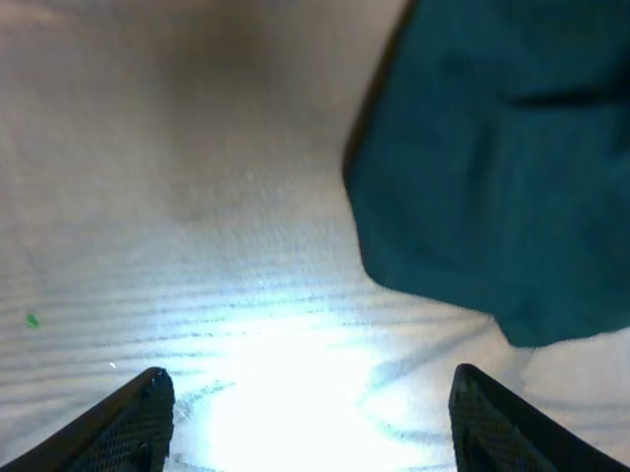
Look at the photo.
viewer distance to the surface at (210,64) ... 8.1 inches
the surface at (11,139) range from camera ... 7.6 inches
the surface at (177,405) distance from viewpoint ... 8.7 inches
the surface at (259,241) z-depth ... 8.6 inches
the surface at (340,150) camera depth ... 8.8 inches
